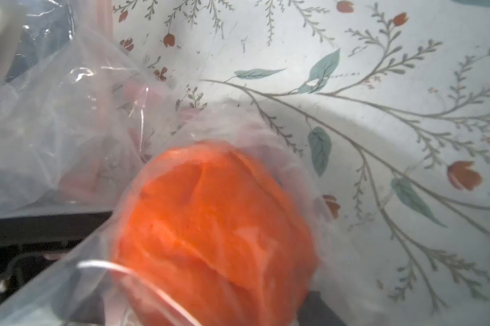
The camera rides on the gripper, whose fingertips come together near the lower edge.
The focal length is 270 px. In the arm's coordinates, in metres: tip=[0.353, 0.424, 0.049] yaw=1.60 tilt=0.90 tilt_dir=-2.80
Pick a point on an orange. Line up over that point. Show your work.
Orange: at (212, 255)
Where the gripper would land: (234, 303)
Offset right in the picture ~ 0.007 m, ignoring height (the point only appears left of the landing spot because of the viewpoint)
Offset up in the picture ~ 0.017 m
Picture right, in the arm's axes = (cos(yaw), sin(yaw)) = (cos(1.60), sin(1.60)) = (-0.029, 1.000)
Picture up, in the arm's axes = (-sin(yaw), cos(yaw)) = (-1.000, -0.029)
Move = offset right * picture right + offset up * picture up = 0.007 * (-0.029, 1.000) + 0.017 * (-1.000, -0.029) = (-0.017, 0.007) m
Goal = tip + move = (0.353, 0.424) + (-0.017, 0.007) = (0.336, 0.431) m
Length of the move = sqrt((-0.017)**2 + 0.007**2) = 0.018 m
Lined up before moving (within 0.02 m)? 0.018 < 0.02, so yes
